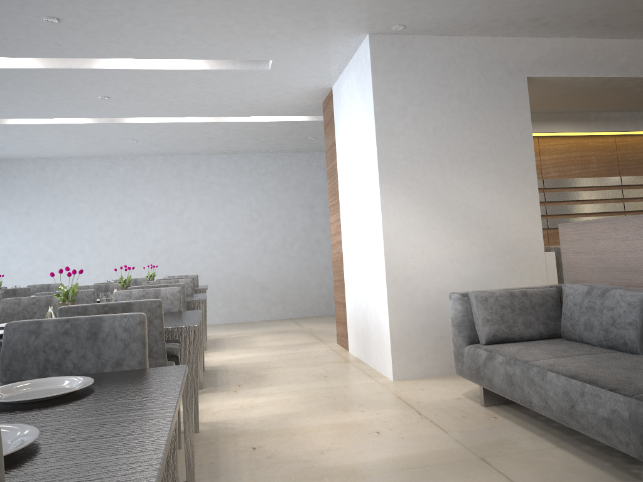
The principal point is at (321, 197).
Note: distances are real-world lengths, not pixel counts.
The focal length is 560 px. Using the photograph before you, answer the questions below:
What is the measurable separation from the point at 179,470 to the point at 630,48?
14.7 ft

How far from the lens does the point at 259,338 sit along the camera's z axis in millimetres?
6308

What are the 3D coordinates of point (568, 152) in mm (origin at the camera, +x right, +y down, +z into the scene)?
(2565, -462, 5762)

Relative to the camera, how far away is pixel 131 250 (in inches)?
312

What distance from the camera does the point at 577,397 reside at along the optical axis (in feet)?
7.22

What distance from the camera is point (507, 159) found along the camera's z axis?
420 centimetres

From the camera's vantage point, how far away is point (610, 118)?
224 inches

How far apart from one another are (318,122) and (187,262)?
2.98 meters

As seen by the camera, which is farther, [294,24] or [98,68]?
[98,68]

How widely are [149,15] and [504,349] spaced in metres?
2.94

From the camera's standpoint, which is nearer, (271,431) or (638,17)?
(271,431)

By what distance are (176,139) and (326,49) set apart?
3414 mm

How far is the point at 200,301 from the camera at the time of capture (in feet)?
13.0

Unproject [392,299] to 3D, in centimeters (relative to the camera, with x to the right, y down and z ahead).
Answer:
(50, 72, 391)

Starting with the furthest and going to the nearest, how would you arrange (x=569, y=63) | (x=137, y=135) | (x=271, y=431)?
1. (x=137, y=135)
2. (x=569, y=63)
3. (x=271, y=431)

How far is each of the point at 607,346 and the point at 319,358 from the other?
8.71 ft

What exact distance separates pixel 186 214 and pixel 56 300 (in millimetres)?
5086

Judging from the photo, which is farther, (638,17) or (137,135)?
(137,135)

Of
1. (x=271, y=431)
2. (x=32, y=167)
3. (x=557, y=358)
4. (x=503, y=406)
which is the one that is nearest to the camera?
(x=557, y=358)

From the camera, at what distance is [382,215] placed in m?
3.96

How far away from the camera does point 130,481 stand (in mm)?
663

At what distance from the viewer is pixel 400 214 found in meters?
3.99

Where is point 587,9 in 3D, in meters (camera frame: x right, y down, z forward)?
(1.87, -1.32, 3.89)
